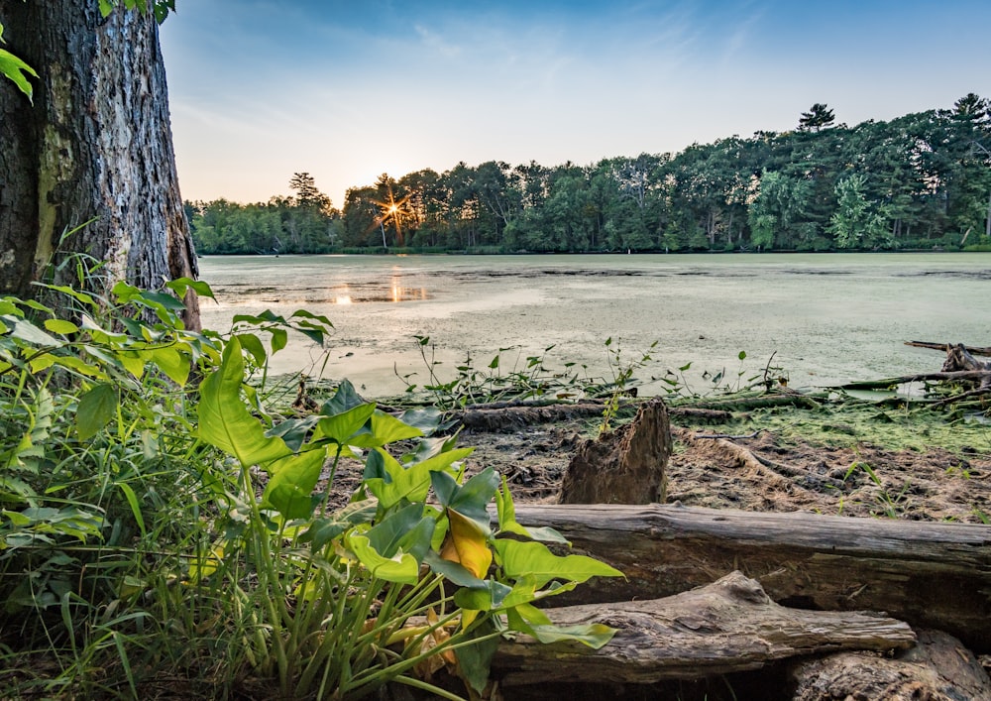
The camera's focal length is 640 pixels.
camera-nearest of the tree stump at pixel (622, 462) and the driftwood at pixel (692, 638) - The driftwood.
physical length of the tree stump at pixel (622, 462) - 35.7 cm.
the driftwood at pixel (692, 638) real width - 14.5 cm.
distance between the green leaf at pixel (547, 564) and the tree stump at pixel (622, 462) - 80.6 cm.
